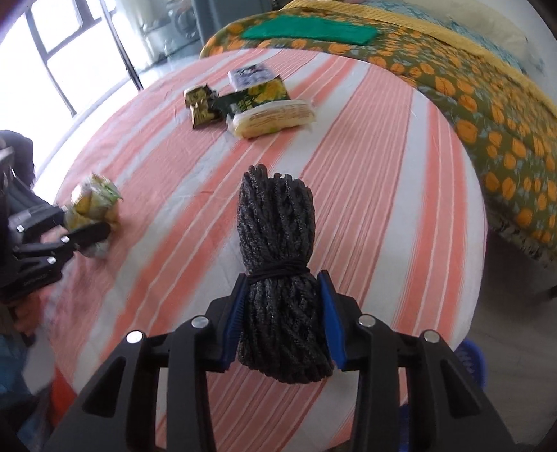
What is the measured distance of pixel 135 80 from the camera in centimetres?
105.9

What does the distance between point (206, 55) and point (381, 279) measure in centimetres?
66.0

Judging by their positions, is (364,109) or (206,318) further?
(364,109)

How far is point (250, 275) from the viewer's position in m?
0.111

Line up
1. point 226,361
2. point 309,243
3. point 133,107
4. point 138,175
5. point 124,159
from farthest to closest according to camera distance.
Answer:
1. point 133,107
2. point 124,159
3. point 138,175
4. point 309,243
5. point 226,361

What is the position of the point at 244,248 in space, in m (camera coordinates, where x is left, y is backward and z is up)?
(0.019, -0.121, -0.012)

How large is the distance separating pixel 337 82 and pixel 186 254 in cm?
31.1

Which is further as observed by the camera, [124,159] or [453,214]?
[124,159]

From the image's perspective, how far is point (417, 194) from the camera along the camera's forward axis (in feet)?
0.569

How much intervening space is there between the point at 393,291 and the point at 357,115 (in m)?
0.204

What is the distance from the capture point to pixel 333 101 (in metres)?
0.250

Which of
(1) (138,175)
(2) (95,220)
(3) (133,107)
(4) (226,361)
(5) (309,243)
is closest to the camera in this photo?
(4) (226,361)

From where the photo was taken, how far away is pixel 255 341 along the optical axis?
9.5cm

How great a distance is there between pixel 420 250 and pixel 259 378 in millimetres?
152

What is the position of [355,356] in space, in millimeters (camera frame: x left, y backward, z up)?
(-26, -63, -45)

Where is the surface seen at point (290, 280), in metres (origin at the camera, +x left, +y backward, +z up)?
(-0.006, -0.109, -0.027)

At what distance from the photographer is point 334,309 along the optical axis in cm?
8.7

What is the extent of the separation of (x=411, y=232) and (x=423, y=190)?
50 millimetres

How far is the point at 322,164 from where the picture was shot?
0.198 metres

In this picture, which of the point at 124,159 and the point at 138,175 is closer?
the point at 138,175

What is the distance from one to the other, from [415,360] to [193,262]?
159 millimetres

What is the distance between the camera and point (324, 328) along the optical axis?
0.311ft

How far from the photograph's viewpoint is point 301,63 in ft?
1.065
